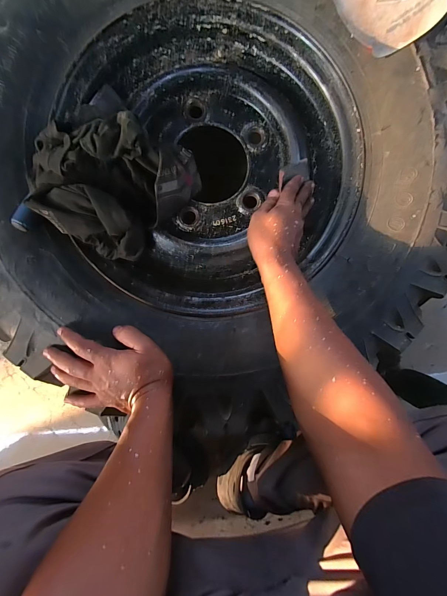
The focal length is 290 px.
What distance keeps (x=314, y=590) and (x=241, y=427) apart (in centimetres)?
17.4

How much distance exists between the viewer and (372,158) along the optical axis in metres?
0.411

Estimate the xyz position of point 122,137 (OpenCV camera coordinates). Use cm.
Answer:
(-11.7, -18.6, 33.2)

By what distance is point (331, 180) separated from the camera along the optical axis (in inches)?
17.83

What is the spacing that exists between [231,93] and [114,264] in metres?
0.309

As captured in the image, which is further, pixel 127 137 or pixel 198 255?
pixel 198 255

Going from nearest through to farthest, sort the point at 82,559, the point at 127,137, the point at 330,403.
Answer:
the point at 82,559 < the point at 330,403 < the point at 127,137

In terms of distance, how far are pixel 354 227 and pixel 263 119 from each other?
0.698 ft

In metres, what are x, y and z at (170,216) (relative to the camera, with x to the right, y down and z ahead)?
(-0.078, -0.120, 0.420)

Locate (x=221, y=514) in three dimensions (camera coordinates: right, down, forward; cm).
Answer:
(-0.4, 46.3, 61.4)

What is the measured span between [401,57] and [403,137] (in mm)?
101

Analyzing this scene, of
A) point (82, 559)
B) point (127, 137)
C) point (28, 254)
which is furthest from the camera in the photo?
point (28, 254)

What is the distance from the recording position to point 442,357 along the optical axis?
0.614m

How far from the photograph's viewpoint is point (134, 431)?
11.18 inches

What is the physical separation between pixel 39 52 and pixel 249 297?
0.426 metres

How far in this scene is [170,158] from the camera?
1.213 ft

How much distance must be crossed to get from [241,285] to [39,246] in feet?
0.937

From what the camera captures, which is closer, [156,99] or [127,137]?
[127,137]

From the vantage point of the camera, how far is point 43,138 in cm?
33.7

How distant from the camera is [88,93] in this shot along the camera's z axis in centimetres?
41.4

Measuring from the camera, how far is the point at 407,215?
393 mm

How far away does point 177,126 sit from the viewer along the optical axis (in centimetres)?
43.2

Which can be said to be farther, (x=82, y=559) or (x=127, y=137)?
(x=127, y=137)
